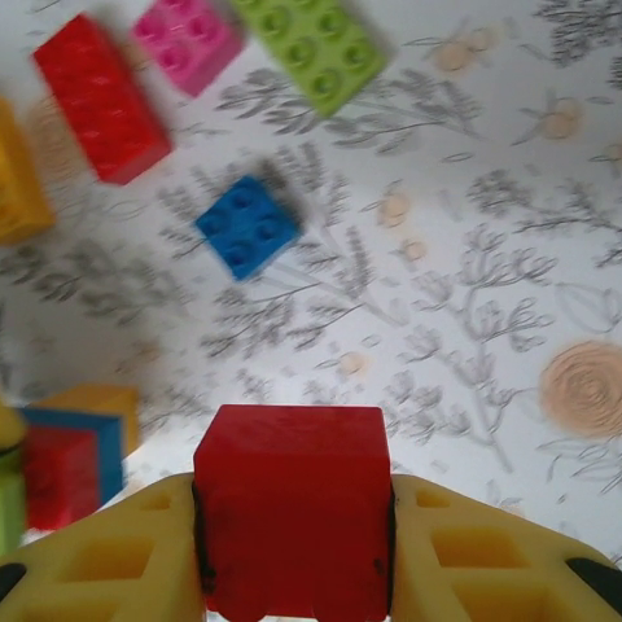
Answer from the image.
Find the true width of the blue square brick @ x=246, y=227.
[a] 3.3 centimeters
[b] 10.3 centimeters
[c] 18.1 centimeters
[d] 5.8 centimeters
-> [a]
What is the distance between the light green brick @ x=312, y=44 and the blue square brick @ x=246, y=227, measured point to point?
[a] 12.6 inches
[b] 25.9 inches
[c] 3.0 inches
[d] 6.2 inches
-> [c]
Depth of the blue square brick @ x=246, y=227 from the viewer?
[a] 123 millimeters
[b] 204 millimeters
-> [b]
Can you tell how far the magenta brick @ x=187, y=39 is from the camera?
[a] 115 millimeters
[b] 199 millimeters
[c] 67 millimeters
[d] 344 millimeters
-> [b]
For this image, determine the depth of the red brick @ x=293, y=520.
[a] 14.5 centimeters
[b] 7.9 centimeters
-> [b]
